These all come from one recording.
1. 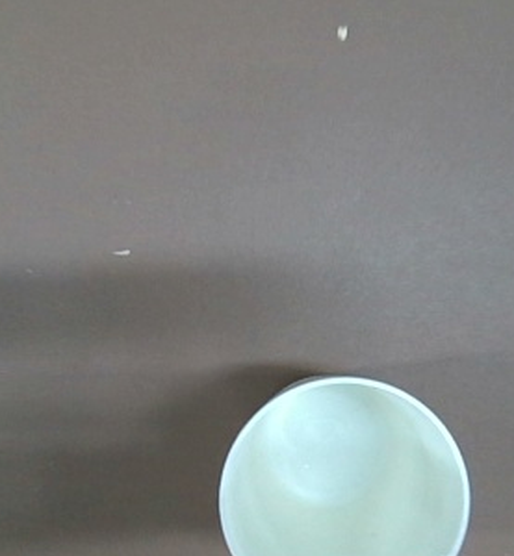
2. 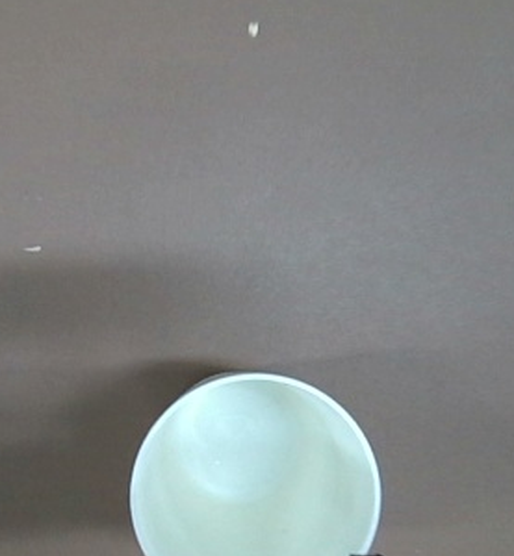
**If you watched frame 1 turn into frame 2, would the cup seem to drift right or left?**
left

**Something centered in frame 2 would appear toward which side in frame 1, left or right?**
right

